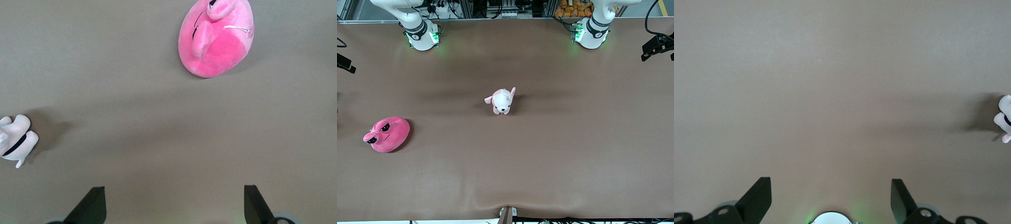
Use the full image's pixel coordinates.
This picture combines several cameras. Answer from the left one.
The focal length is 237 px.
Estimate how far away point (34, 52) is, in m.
0.616
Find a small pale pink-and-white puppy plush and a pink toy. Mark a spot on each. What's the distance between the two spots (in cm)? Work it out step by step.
Small pale pink-and-white puppy plush: pixel (13, 137), depth ≈ 59.1 cm
Pink toy: pixel (216, 36), depth ≈ 44.1 cm
Gap across the image ≈ 54.0 cm
Depth gap = 59.1 - 44.1 = 15.0 cm
Total distance = √(gap across the image² + depth gap²) = √(54.0² + 15.0²) = 56.0 cm
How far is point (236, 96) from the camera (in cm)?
61.4
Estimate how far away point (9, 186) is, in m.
0.713
